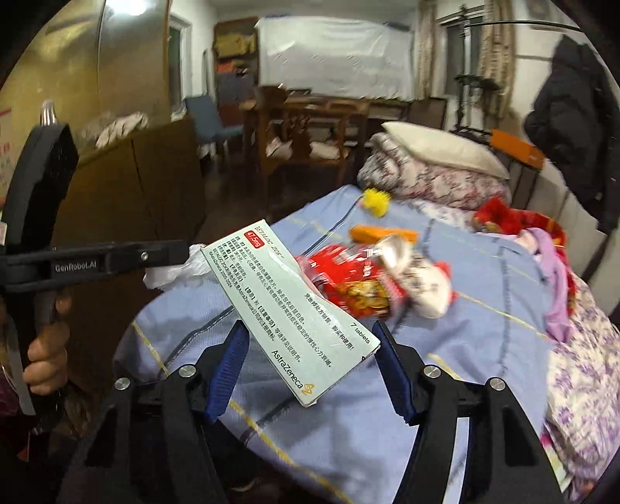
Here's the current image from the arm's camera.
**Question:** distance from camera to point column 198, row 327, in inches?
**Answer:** Maybe 9.6in.

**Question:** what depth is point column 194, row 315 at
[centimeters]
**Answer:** 25.8cm or so.

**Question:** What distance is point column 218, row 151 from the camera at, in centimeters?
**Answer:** Looks like 270.8cm.

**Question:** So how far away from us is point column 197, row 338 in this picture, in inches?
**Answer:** It's about 9.2in away.

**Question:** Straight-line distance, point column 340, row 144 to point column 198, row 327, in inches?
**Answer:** My estimate is 40.4in.

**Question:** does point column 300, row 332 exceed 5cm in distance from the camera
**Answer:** yes

